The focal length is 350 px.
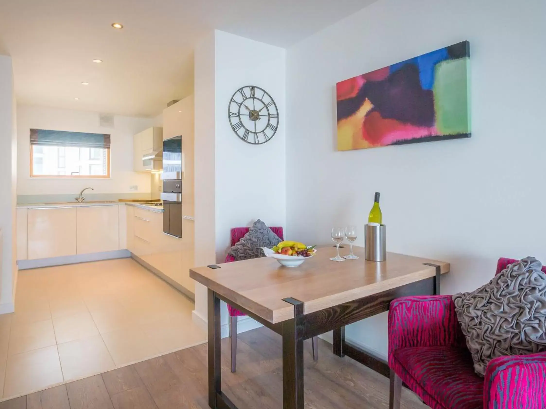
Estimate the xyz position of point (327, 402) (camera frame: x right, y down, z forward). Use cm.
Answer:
(29, 107, 194)

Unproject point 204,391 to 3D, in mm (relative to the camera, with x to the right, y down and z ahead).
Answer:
(-396, 1081, 2058)

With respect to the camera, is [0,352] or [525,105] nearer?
[525,105]

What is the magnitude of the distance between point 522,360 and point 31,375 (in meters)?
2.59

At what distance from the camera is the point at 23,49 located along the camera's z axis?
3.03 m

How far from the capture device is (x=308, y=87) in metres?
2.90

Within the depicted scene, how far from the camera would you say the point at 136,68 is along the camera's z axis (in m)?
3.55

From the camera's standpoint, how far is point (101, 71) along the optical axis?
3628 millimetres

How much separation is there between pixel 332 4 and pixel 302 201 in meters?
1.48

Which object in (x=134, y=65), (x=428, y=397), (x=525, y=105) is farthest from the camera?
(x=134, y=65)

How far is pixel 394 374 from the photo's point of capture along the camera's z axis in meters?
1.61

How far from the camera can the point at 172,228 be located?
150 inches

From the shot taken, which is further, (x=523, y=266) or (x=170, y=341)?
(x=170, y=341)

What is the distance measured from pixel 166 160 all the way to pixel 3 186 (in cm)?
148

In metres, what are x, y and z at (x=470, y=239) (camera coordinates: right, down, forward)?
(1.05, 0.19, 1.91)

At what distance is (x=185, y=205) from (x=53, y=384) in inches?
68.9

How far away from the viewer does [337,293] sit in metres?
1.44

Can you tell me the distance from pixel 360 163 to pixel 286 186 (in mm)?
854

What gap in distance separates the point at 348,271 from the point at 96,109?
5.13m

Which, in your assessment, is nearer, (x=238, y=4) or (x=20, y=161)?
(x=238, y=4)

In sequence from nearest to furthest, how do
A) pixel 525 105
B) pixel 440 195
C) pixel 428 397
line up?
1. pixel 428 397
2. pixel 525 105
3. pixel 440 195

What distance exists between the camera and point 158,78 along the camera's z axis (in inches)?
152

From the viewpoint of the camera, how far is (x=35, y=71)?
141 inches
